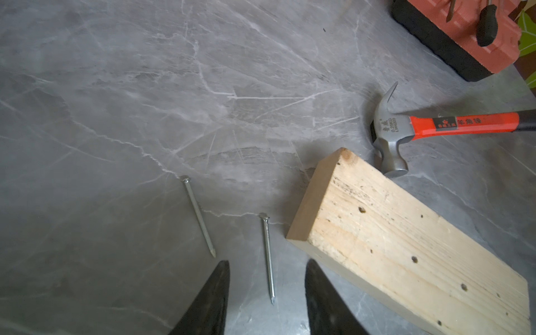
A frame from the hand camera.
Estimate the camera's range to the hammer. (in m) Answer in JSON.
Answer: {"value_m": 0.208}
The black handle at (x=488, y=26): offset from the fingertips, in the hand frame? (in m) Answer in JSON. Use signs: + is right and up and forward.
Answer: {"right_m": 0.294, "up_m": 0.130, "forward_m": 0.237}
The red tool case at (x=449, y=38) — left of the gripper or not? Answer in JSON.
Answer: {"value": false}
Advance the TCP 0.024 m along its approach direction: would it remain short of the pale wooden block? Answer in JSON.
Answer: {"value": true}
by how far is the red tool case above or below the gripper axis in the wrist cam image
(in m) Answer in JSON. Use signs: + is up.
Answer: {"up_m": 0.121}
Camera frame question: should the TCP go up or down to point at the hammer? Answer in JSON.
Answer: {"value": "up"}
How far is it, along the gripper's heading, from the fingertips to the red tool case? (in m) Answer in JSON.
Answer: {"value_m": 0.281}
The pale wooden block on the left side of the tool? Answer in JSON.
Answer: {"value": false}
